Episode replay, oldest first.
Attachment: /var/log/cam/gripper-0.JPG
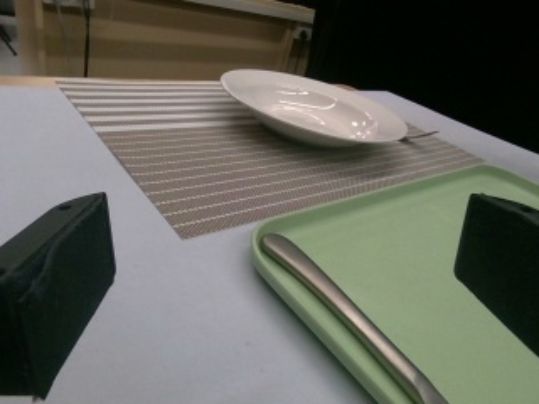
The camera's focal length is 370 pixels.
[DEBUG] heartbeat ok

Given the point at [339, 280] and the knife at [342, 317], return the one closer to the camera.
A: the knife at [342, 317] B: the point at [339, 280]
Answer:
A: the knife at [342, 317]
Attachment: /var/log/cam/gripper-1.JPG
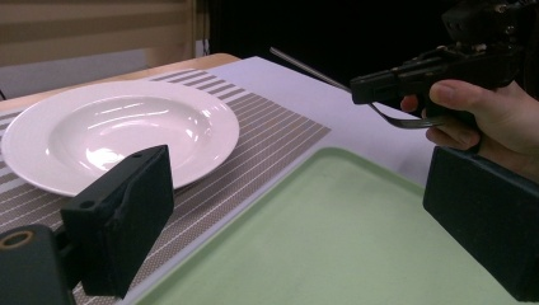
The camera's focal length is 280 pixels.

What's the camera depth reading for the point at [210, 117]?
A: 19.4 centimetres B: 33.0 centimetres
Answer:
B: 33.0 centimetres
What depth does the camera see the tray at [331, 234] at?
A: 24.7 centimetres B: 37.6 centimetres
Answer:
A: 24.7 centimetres
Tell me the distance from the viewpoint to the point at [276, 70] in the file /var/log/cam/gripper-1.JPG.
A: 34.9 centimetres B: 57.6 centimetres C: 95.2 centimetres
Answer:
B: 57.6 centimetres
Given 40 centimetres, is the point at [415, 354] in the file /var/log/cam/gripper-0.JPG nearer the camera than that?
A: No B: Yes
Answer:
B: Yes
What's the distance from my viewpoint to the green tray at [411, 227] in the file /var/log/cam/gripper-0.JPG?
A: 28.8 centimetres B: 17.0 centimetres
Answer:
A: 28.8 centimetres
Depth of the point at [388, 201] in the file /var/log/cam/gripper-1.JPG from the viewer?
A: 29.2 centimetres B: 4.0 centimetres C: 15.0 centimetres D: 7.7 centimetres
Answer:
A: 29.2 centimetres
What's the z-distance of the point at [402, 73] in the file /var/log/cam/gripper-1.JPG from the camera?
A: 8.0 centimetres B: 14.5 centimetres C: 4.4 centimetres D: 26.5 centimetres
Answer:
D: 26.5 centimetres
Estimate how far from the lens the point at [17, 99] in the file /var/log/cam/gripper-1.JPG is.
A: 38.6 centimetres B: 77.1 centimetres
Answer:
A: 38.6 centimetres
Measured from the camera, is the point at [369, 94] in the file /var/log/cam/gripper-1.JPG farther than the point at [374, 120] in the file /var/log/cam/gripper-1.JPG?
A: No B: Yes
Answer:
A: No
